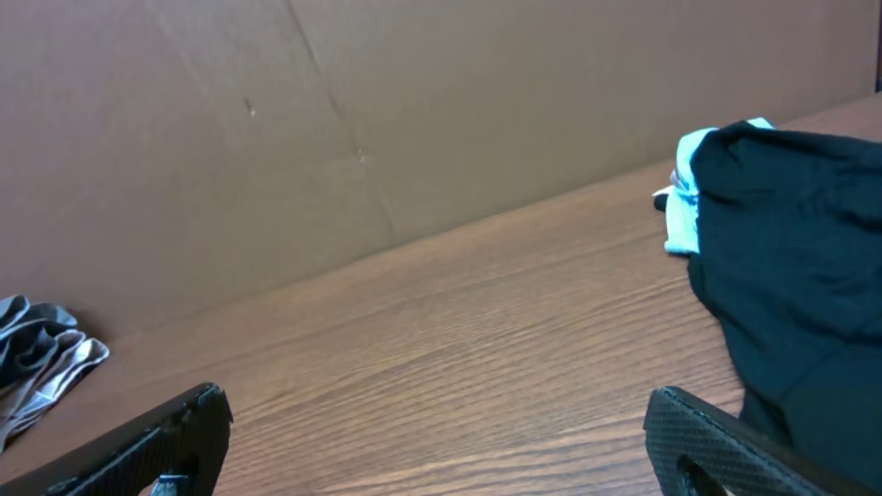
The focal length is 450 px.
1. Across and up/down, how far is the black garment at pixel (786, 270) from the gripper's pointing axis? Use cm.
Shift 23.5 cm right and 6.8 cm down.
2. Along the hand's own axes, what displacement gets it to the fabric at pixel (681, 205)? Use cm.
Move the gripper 24.8 cm right, 8.1 cm down and 36.3 cm forward.
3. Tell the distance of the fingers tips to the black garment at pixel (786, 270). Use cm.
31.3 cm from the fingertips.
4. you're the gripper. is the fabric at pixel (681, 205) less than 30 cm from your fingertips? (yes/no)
No
